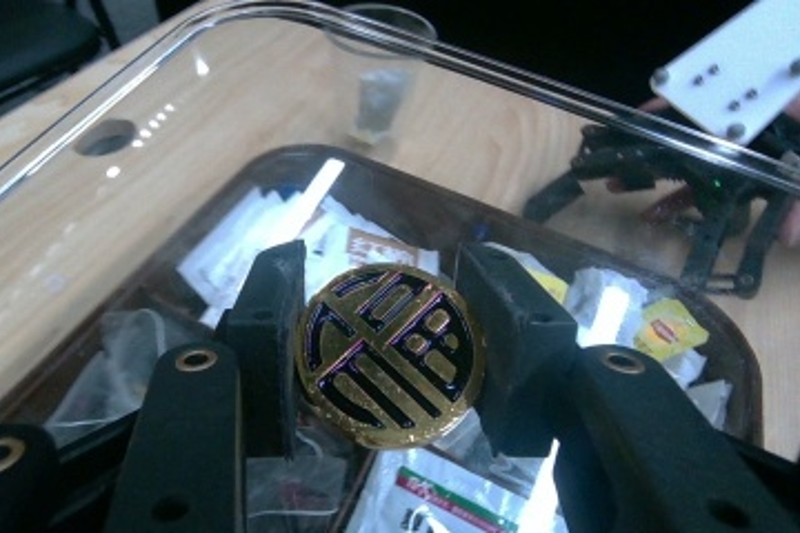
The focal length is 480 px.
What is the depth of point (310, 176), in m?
0.280
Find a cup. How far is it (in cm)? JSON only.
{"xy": [376, 72], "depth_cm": 32.5}
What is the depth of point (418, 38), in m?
0.309
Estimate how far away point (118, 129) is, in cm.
37.2
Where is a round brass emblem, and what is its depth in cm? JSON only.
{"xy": [390, 336], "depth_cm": 9.3}
